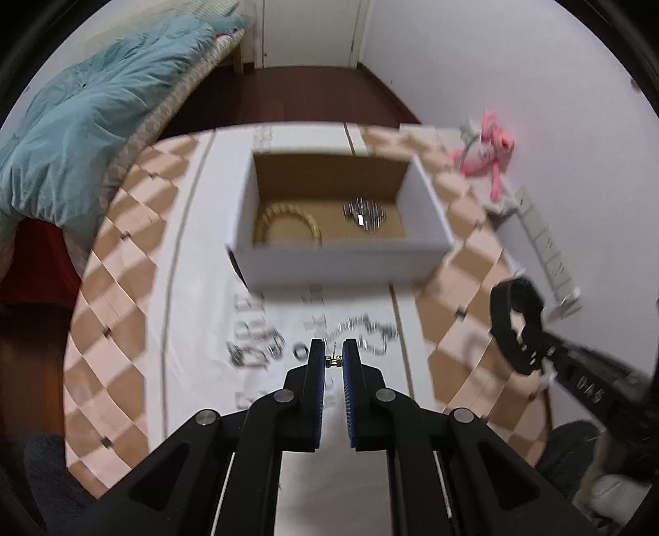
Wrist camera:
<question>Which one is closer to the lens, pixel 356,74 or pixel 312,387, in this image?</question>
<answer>Pixel 312,387.</answer>
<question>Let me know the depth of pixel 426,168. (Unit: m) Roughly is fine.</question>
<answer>~0.35 m.</answer>
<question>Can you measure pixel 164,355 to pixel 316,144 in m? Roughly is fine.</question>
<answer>~0.34 m.</answer>
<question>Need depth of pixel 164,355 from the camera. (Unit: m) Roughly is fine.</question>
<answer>~0.19 m.</answer>
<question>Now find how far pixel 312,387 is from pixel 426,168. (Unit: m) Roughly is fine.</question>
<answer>~0.38 m.</answer>
